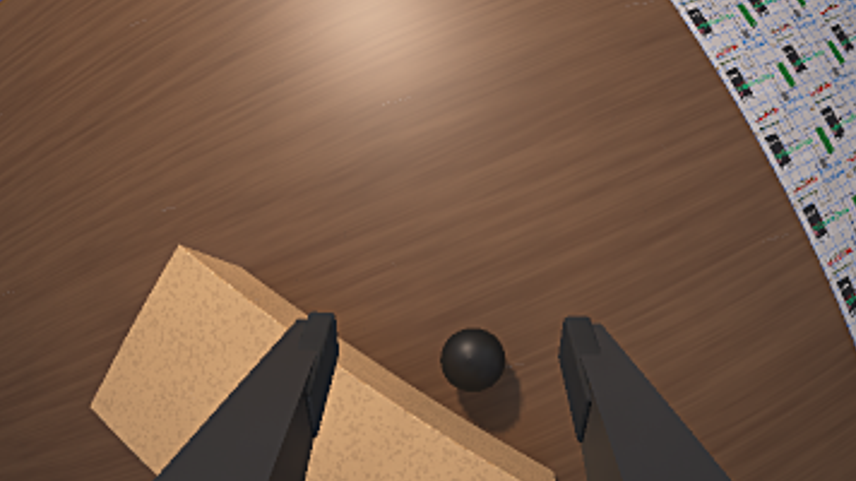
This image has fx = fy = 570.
in-plane offset from the gripper's centerline to the ball (inches) = 0 right, then 5 down
remaining fingertip advance to the spot at pixel (x=525, y=371) (inches) = 7
L/R of the box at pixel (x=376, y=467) w.r.t. gripper = left
the spot at pixel (x=426, y=205) from gripper fingertips (inches) = 11
finger alignment to the spot at pixel (x=525, y=371) (inches) = 2 right, then 7 down
fingers-to-box vertical offset, gripper frame (inches) = 6 down
the box approach depth from the jaw tips (inches) = 4
